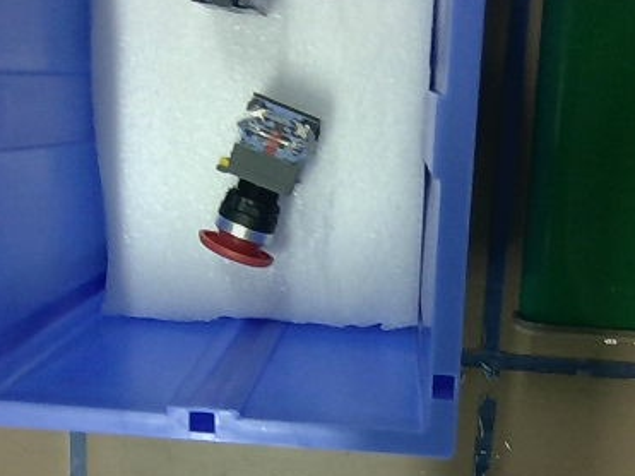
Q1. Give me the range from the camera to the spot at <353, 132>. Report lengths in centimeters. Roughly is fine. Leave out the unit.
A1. 39

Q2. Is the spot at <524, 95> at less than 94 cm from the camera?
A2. yep

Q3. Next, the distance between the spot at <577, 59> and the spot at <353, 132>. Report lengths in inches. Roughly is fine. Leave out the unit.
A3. 4

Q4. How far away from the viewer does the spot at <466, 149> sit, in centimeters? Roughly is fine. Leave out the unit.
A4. 30

